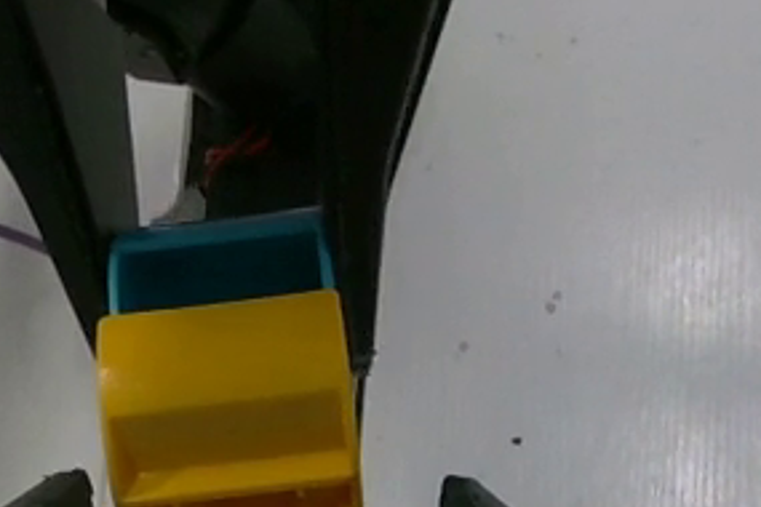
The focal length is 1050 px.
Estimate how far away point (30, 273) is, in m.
0.618
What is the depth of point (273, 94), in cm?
49.9
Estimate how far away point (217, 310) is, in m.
0.136
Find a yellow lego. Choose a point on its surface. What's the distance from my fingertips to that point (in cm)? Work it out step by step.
Where the fingertips would meet: pixel (261, 498), depth ~ 14.9 cm
Yellow lego: pixel (228, 398), depth ~ 12.9 cm
Forward = object depth - fingertip depth = 12.9 - 14.9 = -2.0 cm
Right of the fingertips ~ -0.3 cm
Down from the fingertips ~ -1.5 cm
Straight-line distance = sqrt(forward**2 + right**2 + down**2) = sqrt((-2.0)**2 + (-0.3)**2 + (-1.5)**2) = 2.5 cm
